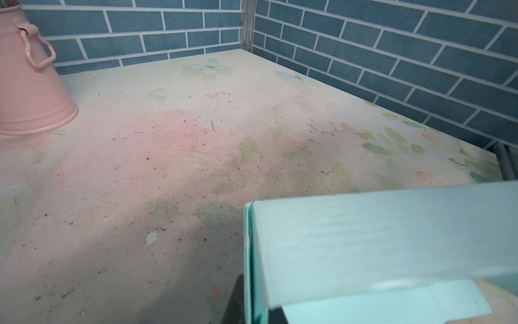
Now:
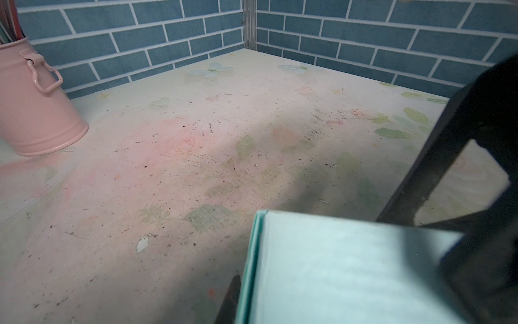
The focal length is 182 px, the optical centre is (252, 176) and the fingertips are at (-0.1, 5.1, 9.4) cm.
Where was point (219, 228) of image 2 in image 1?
[228, 225]
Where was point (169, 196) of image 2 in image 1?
[175, 190]
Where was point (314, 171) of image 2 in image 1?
[312, 177]
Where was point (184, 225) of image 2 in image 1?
[193, 221]
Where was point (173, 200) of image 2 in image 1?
[180, 195]
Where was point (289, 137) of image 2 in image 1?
[288, 143]
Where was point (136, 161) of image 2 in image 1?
[137, 152]
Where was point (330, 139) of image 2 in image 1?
[325, 149]
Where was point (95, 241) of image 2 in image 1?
[99, 232]
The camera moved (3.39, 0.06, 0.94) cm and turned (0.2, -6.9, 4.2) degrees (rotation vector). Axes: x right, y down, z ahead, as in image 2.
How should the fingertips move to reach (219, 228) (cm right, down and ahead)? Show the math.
Match in image 1: (228, 225)
Lens distortion: small
Without the rotation = (228, 225) rotated by (-0.2, 6.9, -4.2) degrees = (254, 226)
Parallax in x = 254 - 219 = 35 px
Pixels from centre = 254 - 252 = 2 px
Depth = (focal length * move right - pixels from centre * move ahead) / parallax = (182 * 3.39 - 2 * 0.94) / 35 = (616.98 - 1.88) / 35 = 615.1 / 35 = 17.6 cm
Right of the camera ≈ -3.1 cm
Down from the camera ≈ 4.7 cm
Offset = (right, down, depth) - fingertips = (-3.1, 4.7, 17.6) - (-0.1, 5.1, 9.4) = (-3.0, -0.4, 8.2) cm
If I closed now, would that point be between the fingertips? no
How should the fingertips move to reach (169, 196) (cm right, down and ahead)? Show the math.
Match in image 1: (175, 190)
Lens distortion: small
Without the rotation = (175, 190) rotated by (-0.2, 6.9, -4.2) degrees = (201, 195)
Parallax in x = 201 - 169 = 32 px
Pixels from centre = 201 - 252 = -51 px
Depth = (focal length * move right - pixels from centre * move ahead) / parallax = (182 * 3.39 - (-51) * 0.94) / 32 = (616.98 - (-47.94)) / 32 = 664.92 / 32 = 20.8 cm
Right of the camera ≈ -9.5 cm
Down from the camera ≈ 2.1 cm
Offset = (right, down, depth) - fingertips = (-9.5, 2.1, 20.8) - (-0.1, 5.1, 9.4) = (-9.4, -3.0, 11.4) cm
If I closed now, would that point be between the fingertips? no
